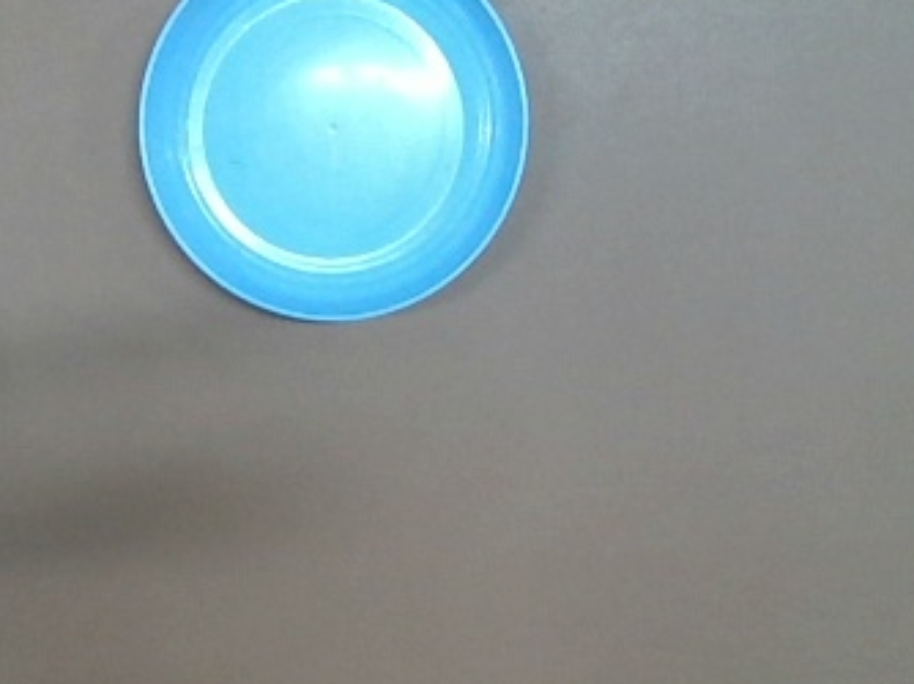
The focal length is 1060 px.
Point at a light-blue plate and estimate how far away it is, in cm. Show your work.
Position in the image: (335, 91)
Opposite edges: (140, 123), (526, 123)
Apparent span = 526 - 140 = 386 px
Real span: about 19.5 cm
Depth = focal length * real span / apparent span = 1060 * 19.5 / 386 = 53.5 cm
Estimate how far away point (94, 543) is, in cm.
60.2
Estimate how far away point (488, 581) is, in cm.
59.8
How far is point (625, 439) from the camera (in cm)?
58.2
